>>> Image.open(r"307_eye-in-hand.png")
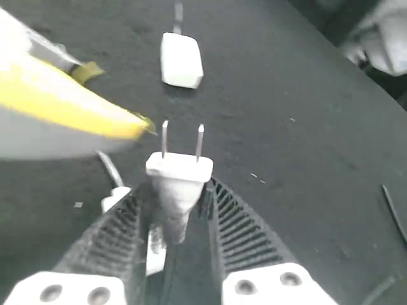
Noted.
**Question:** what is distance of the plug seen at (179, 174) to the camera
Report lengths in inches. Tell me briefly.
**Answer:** Somewhere near 4.2 inches.

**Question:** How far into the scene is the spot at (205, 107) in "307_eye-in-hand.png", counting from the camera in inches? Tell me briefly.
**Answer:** Around 10.2 inches.

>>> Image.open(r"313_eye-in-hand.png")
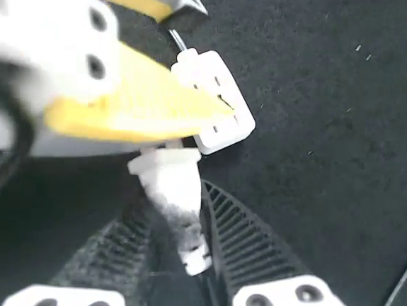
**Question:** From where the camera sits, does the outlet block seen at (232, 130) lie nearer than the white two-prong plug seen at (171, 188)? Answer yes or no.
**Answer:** no

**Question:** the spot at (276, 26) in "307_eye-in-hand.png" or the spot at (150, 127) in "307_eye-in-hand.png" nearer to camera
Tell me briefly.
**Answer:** The spot at (150, 127) in "307_eye-in-hand.png" sits closer.

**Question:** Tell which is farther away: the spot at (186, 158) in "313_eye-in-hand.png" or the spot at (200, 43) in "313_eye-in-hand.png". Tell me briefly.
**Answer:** My answer is the spot at (200, 43) in "313_eye-in-hand.png".

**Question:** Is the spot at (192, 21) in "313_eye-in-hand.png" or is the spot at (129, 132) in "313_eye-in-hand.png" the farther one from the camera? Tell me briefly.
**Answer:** The spot at (192, 21) in "313_eye-in-hand.png" is the farther one.

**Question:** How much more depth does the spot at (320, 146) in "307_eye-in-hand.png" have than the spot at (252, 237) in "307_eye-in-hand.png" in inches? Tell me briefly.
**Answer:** 7.5 inches more distance.

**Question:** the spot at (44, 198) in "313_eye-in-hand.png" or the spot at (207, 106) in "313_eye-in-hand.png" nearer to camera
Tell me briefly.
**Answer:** Going with the spot at (207, 106) in "313_eye-in-hand.png".

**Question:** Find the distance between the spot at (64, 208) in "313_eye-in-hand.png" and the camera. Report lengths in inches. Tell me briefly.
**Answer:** I'd say 6.4 inches.

